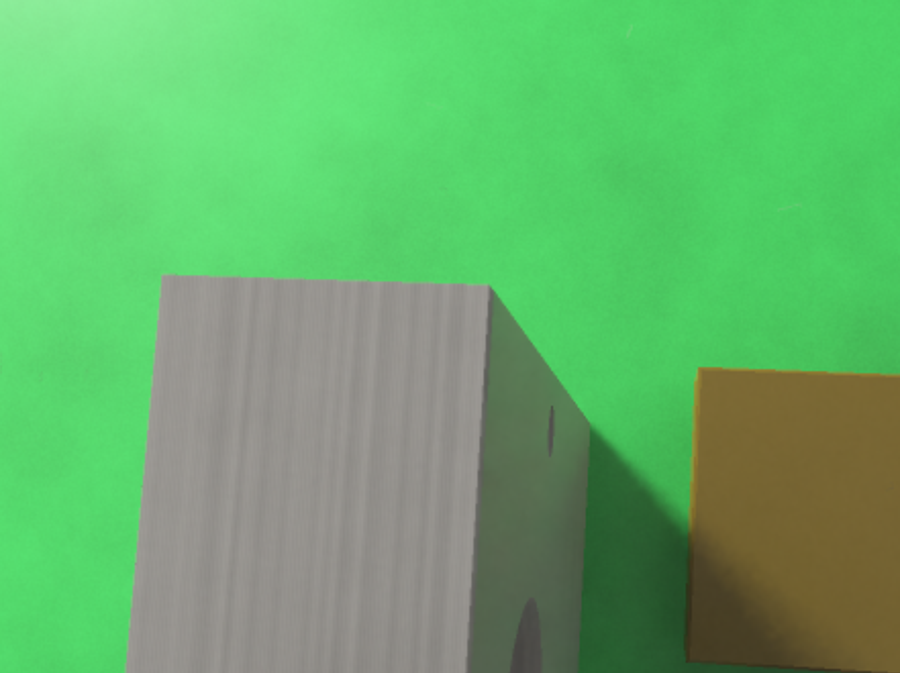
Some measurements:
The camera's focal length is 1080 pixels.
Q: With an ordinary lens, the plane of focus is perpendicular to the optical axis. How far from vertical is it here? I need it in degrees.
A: 75 deg
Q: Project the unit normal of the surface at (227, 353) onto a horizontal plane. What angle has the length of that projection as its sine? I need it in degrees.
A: 0 deg
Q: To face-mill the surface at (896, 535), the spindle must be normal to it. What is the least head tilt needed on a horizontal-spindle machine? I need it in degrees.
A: 90 deg
